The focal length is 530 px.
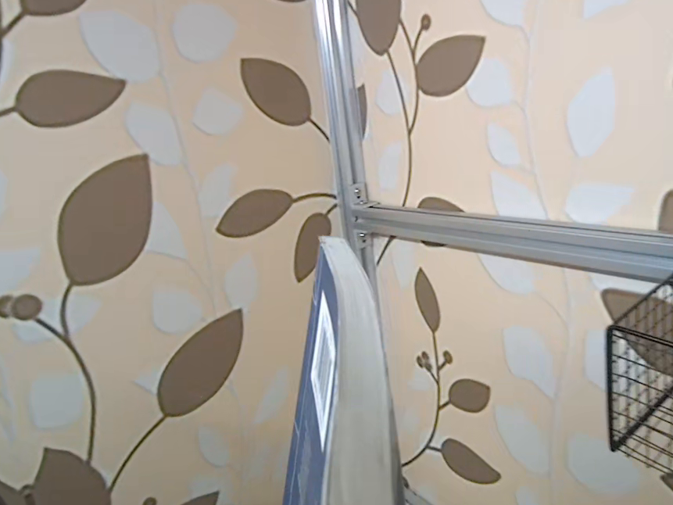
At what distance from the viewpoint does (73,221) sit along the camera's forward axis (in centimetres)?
60.3

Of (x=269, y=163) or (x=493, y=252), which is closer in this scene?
(x=493, y=252)

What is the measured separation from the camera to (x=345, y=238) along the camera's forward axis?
0.804m

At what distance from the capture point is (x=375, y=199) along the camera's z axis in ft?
2.528

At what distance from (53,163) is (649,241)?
1.973ft

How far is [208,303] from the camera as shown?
2.298 ft

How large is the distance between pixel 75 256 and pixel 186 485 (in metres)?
0.322

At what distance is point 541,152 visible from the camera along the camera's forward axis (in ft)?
1.732

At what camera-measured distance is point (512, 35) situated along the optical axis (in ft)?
1.746

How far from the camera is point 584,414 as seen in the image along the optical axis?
0.538m

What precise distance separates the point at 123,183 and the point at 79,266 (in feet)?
0.339

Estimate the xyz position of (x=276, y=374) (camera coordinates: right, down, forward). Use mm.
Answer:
(-86, 167, 767)

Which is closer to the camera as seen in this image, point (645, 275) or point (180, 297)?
point (645, 275)

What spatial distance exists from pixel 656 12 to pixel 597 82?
2.59 inches

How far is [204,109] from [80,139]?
0.490 feet

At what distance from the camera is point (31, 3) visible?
0.564 meters

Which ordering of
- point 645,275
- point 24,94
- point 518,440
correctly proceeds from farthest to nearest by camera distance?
point 518,440, point 24,94, point 645,275

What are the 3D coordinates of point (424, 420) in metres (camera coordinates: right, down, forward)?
(0.132, 0.232, 0.771)

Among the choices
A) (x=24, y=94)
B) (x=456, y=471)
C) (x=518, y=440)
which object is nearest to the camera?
(x=24, y=94)

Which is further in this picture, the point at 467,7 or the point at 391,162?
the point at 391,162

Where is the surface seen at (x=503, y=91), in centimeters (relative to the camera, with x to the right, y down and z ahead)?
(17.8, -15.8, 55.3)

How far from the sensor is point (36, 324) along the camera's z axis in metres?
0.594

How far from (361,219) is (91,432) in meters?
0.438
